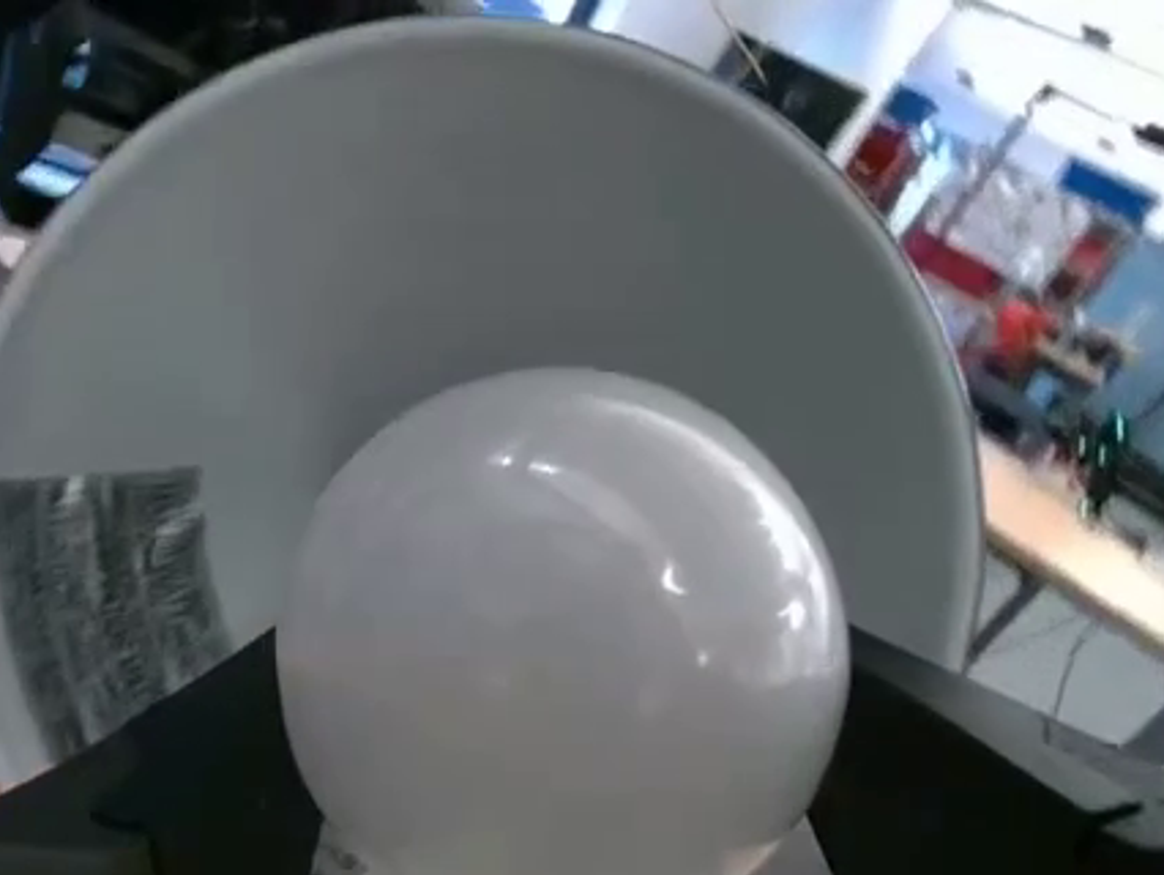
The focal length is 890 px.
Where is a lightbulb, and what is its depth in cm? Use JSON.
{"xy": [558, 643], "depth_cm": 7.4}
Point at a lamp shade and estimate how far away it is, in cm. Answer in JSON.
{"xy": [137, 359], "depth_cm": 12.1}
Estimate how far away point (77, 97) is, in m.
0.21
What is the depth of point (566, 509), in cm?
7.5
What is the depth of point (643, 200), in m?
0.12
